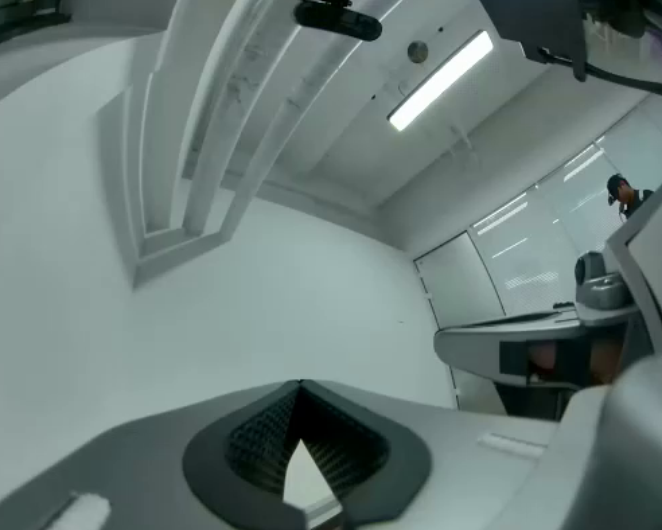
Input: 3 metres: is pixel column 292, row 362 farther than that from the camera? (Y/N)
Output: N
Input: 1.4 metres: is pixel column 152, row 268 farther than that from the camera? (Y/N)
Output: N
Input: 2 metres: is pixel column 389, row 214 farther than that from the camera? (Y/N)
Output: Y
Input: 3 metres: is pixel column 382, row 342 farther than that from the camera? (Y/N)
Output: N
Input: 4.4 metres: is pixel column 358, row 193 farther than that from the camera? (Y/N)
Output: N
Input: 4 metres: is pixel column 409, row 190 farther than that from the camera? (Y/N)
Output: N
